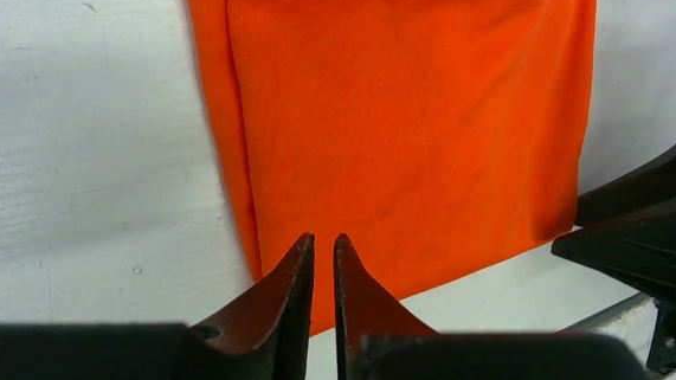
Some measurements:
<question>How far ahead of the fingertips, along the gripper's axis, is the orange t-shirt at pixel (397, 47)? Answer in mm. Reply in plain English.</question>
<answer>Still 107 millimeters.</answer>
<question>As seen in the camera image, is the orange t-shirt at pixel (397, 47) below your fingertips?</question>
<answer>No.</answer>
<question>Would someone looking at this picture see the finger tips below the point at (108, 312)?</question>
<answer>No.</answer>
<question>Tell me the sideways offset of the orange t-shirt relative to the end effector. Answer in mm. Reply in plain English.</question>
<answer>My estimate is 33 millimeters to the right.</answer>
